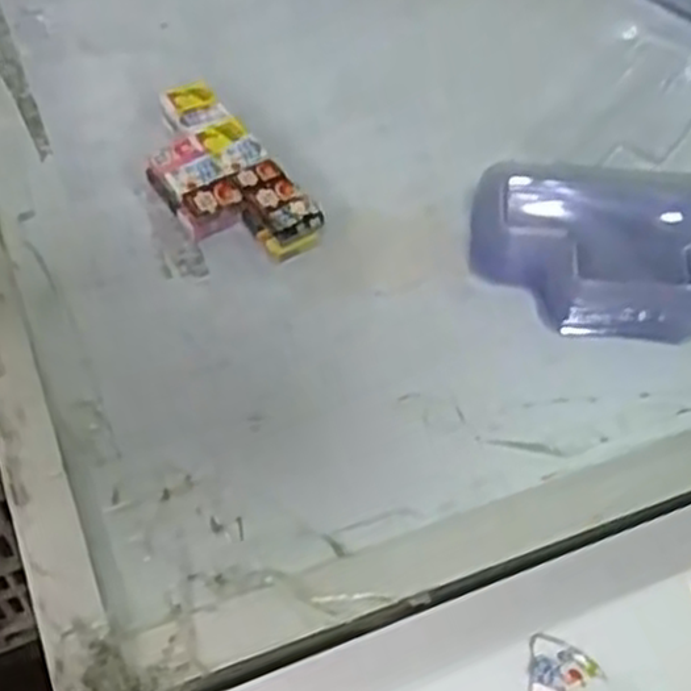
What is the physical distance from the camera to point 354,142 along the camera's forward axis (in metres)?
0.521

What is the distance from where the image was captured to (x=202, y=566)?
0.379m

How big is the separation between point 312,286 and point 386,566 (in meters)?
0.149

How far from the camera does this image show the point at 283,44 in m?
0.565

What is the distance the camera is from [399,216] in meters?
0.498

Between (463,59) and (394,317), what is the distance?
185 mm

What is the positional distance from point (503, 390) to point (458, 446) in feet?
0.122

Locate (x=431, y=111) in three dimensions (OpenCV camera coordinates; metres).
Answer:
(0.047, -0.128, 0.538)

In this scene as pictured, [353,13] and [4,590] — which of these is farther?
[4,590]

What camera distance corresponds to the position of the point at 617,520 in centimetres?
39.9

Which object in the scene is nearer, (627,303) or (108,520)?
(108,520)

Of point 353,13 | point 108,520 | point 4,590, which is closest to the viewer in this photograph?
point 108,520

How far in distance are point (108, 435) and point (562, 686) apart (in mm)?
212

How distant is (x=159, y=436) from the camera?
418 mm

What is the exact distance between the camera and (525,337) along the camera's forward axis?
455 millimetres

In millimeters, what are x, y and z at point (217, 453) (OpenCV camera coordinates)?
(-54, 46, 413)

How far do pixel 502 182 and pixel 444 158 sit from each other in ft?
0.206

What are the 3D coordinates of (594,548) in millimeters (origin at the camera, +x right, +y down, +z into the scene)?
(101, 82, 391)

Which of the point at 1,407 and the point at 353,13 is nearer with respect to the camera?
the point at 1,407

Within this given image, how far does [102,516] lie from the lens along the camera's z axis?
0.391 m

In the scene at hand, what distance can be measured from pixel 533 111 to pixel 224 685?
0.352m

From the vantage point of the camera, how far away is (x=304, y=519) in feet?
1.288

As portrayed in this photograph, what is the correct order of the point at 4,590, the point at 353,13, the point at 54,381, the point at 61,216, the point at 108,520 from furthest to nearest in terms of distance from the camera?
the point at 4,590
the point at 353,13
the point at 61,216
the point at 54,381
the point at 108,520
